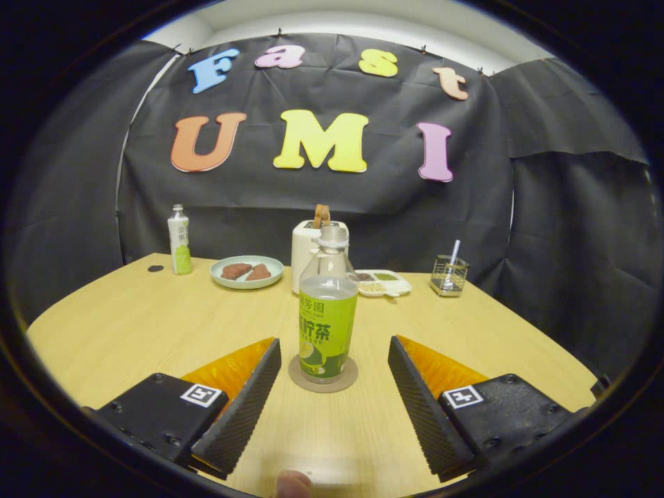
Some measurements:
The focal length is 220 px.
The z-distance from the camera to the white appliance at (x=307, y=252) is 17.6 inches.
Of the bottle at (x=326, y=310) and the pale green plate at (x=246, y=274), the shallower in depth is the bottle.
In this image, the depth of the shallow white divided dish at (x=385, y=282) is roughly 21.6 inches.
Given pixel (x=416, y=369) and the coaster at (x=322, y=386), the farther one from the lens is the coaster at (x=322, y=386).
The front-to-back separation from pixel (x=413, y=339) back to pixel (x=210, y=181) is 14.3 inches.
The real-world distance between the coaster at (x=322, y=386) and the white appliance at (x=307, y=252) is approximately 11.5 inches.
